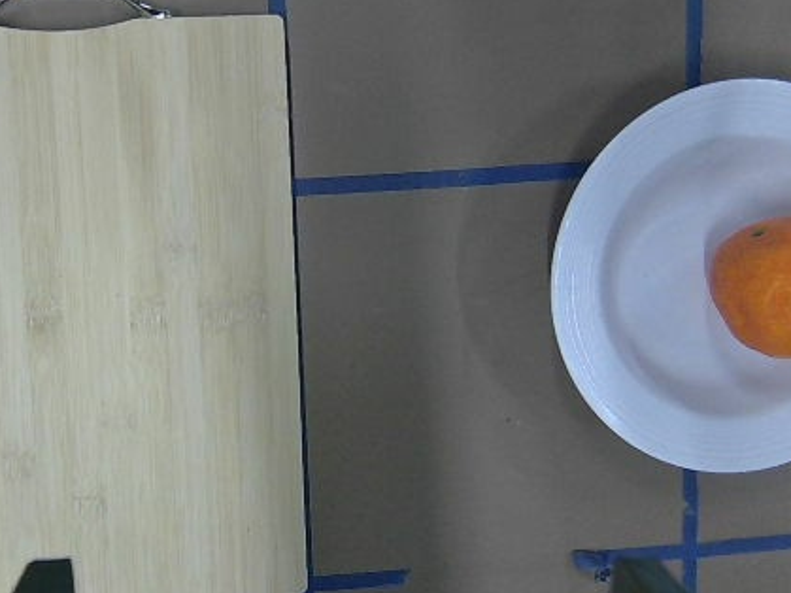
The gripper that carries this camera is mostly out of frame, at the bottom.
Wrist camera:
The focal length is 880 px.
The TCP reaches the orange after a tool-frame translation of 262 mm right, 10 mm up and 310 mm forward.
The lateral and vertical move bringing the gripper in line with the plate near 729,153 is 248 mm right and 82 mm up.
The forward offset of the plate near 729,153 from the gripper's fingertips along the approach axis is 352 mm.
